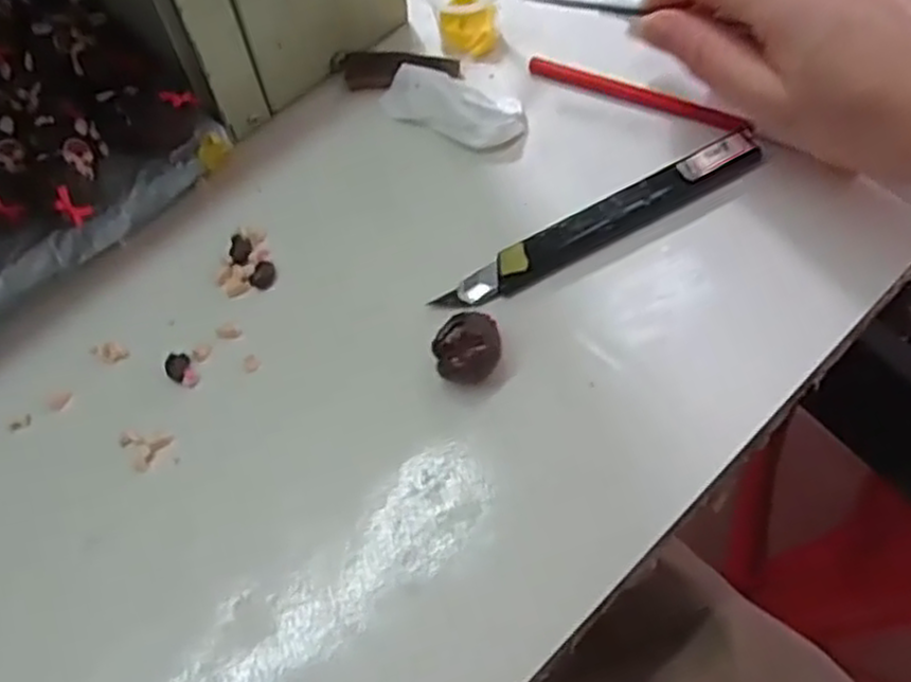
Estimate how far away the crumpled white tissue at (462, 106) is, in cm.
33.4
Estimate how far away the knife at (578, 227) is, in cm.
30.8
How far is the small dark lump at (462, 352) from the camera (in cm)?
28.1
